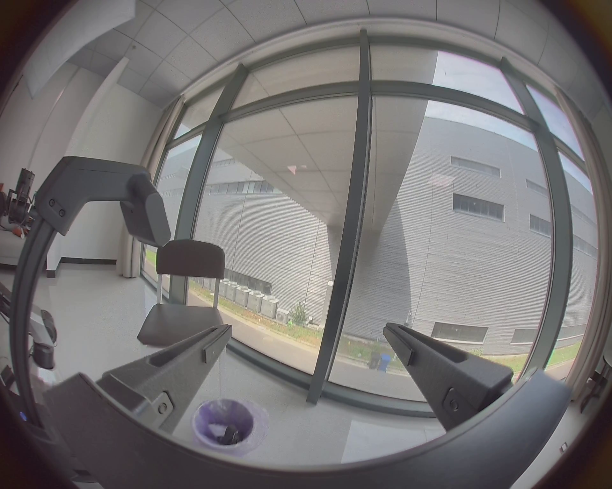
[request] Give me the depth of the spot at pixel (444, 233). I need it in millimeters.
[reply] 628 millimeters
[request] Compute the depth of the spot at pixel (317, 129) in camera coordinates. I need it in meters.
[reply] 0.939 meters
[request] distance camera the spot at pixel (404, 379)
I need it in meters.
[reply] 0.630 meters
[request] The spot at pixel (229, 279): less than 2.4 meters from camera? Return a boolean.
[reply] True
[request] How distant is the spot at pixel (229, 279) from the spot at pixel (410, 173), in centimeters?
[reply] 132.0 centimeters
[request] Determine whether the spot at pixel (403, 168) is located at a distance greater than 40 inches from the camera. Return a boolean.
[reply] False
